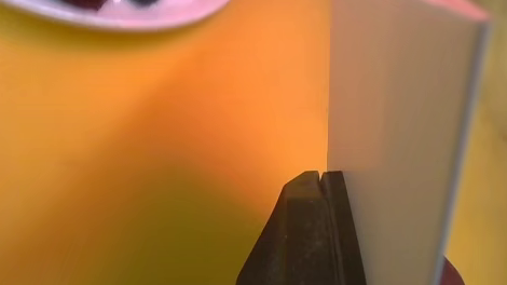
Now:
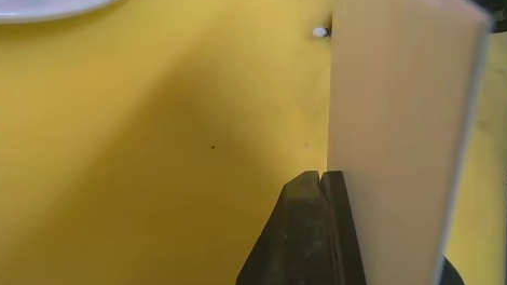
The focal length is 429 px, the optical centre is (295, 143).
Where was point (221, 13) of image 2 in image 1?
[285, 29]
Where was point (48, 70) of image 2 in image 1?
[156, 69]
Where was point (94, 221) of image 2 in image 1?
[190, 188]
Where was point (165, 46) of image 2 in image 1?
[241, 55]
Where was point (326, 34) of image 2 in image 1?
hidden
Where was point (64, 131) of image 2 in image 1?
[168, 117]
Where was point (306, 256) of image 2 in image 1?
on the gripper
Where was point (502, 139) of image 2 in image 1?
out of view
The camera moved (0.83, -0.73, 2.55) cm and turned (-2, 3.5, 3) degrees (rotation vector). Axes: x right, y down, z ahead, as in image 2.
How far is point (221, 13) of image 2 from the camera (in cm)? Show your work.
Match in image 1: (285, 29)
Lens distortion: small
With the camera's turn undone = (285, 29) rotated by (2, -3.5, -3) degrees = (252, 14)
Disparity in x = 252 - 221 = 31 px
Pixels from centre = 252 - 295 = -43 px
Depth = (focal length * move right - pixels from centre * move ahead) / disparity = (429 * 0.83 - (-43) * 2.55) / 31 = (356.07 - (-109.65)) / 31 = 465.72 / 31 = 15.0 cm
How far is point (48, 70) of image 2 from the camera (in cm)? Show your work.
Match in image 1: (156, 69)
Lens distortion: small
With the camera's turn undone = (156, 69) rotated by (2, -3.5, -3) degrees = (121, 60)
Disparity in x = 121 - 48 = 73 px
Pixels from centre = 121 - 295 = -174 px
Depth = (focal length * move right - pixels from centre * move ahead) / disparity = (429 * 0.83 - (-174) * 2.55) / 73 = (356.07 - (-443.7)) / 73 = 799.77 / 73 = 11.0 cm
